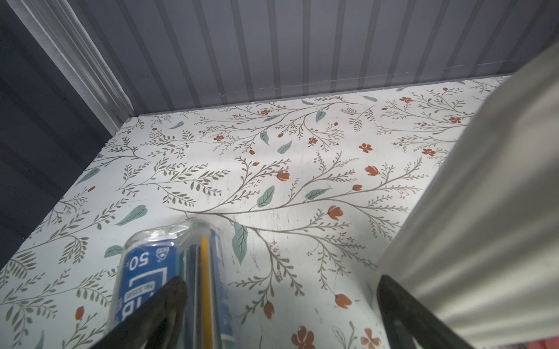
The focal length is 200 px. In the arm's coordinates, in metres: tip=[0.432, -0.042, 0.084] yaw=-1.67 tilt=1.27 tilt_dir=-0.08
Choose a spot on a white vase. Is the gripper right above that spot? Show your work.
White vase: pixel (484, 195)
Spot straight below the gripper: (288, 319)
Offset right in the picture: about 0.064 m
Offset up in the picture: about 0.002 m
Picture right, in the arm's axes = (cos(yaw), sin(yaw)) = (cos(-1.67), sin(-1.67)) = (-0.099, -0.995)
Picture up, in the arm's axes = (-sin(yaw), cos(yaw)) = (0.995, -0.099)
Move = offset right * picture right + offset up * picture up = 0.064 * (-0.099, -0.995) + 0.002 * (0.995, -0.099) = (-0.004, -0.064) m
Target = tip + move = (0.432, -0.042) + (-0.004, -0.064) = (0.428, -0.106) m
Distance to move = sqrt((-0.004)^2 + (-0.064)^2) = 0.064 m
Lined up (within 0.02 m)? 0.064 >= 0.02, so no
